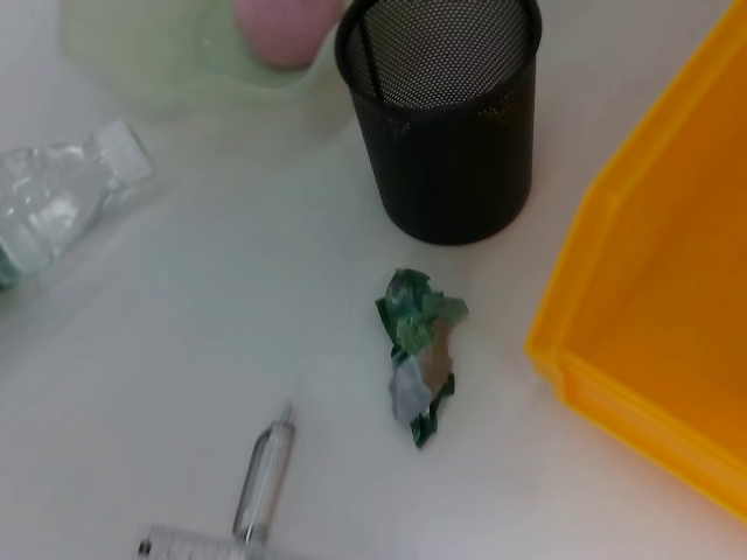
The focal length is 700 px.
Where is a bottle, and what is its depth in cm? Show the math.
Position in the image: (58, 187)
Edges: (31, 149), (81, 236)
Apparent span = √((81 - 31)² + (236 - 149)²) = 100 px
Physical span ≈ 5.1 cm
Depth = focal length · physical span / apparent span = 700 · 5.1 / 100 = 35.7 cm
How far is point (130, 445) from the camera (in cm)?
33.4
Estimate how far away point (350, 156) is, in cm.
39.1
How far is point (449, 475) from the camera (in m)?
0.302
